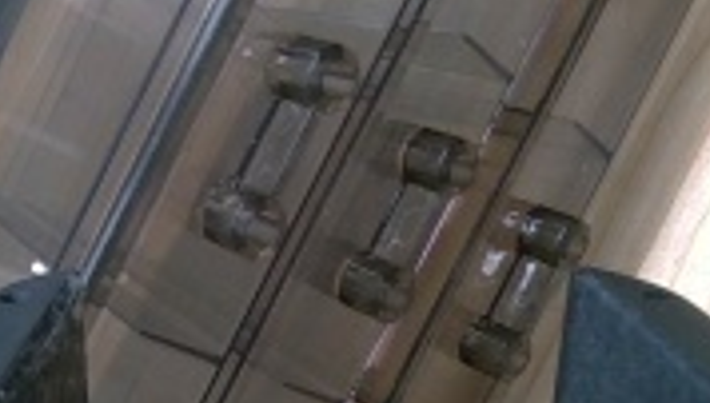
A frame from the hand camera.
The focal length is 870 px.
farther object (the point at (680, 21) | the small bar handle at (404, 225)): the point at (680, 21)
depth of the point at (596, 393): 9.8 cm
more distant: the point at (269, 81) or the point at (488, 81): the point at (488, 81)
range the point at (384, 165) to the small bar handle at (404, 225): 1.2 cm
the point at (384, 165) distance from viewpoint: 15.7 cm
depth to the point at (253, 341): 14.7 cm
